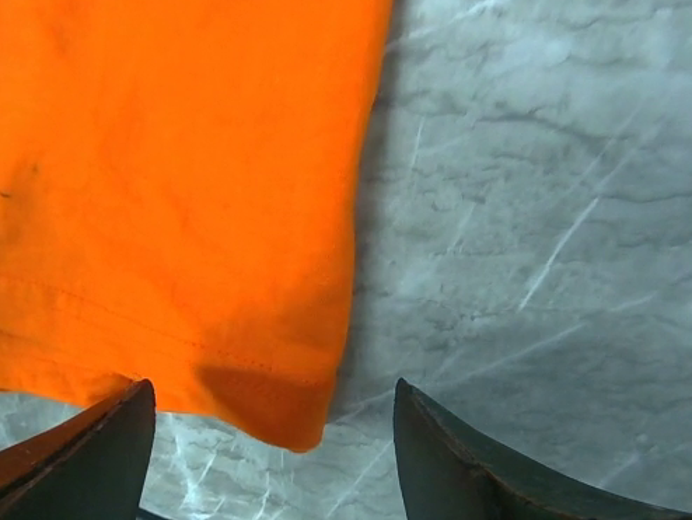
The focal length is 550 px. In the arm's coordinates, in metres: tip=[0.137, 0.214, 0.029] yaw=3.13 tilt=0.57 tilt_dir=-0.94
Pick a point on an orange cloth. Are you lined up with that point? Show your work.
Orange cloth: pixel (104, 184)
Going straight down, the gripper lands at: (280, 386)
Offset right in the picture ≈ -0.056 m
Offset up in the picture ≈ 0.051 m
Picture right, in the arm's axes = (cos(yaw), sin(yaw)) = (cos(3.13), sin(3.13)) = (-1.000, 0.012)
Picture up, in the arm's axes = (-sin(yaw), cos(yaw)) = (-0.012, -1.000)
Move = offset right · picture right + offset up · picture up = -0.056 · (-1.000, 0.012) + 0.051 · (-0.012, -1.000) = (0.055, -0.052) m
New position = tip + move = (0.137, 0.214) + (0.055, -0.052) = (0.192, 0.162) m
Distance to move = √(0.055² + (-0.052)²) = 0.076 m
Lined up (within 0.02 m)? 0.076 ≥ 0.02, so no
